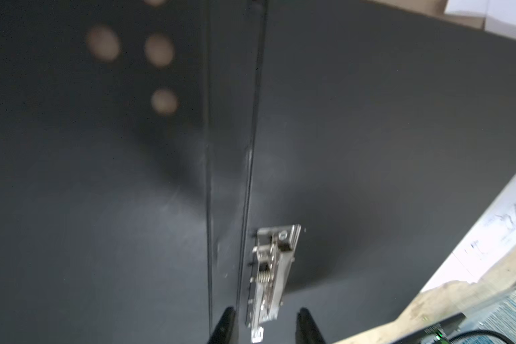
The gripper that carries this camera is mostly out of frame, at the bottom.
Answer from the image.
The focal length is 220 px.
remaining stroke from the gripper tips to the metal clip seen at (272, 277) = 6.2 centimeters
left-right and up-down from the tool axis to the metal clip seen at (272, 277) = 0.1 centimeters to the left; 3.6 centimeters down
